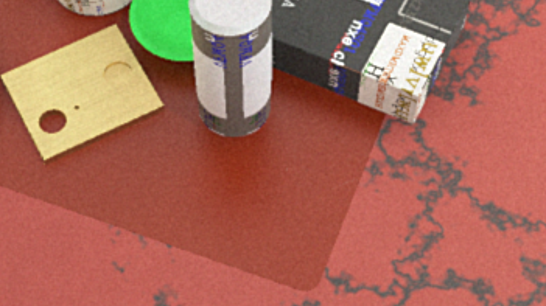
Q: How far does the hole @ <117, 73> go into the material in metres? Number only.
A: 0.003
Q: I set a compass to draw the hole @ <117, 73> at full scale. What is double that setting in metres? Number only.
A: 0.022
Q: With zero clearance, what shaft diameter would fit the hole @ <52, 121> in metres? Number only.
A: 0.021
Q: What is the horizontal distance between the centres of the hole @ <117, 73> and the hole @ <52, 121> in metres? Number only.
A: 0.062
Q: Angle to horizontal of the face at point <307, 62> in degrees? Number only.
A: 90
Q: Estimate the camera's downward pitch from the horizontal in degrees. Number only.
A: 60
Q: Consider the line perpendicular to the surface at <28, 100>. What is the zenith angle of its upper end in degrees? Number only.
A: 0
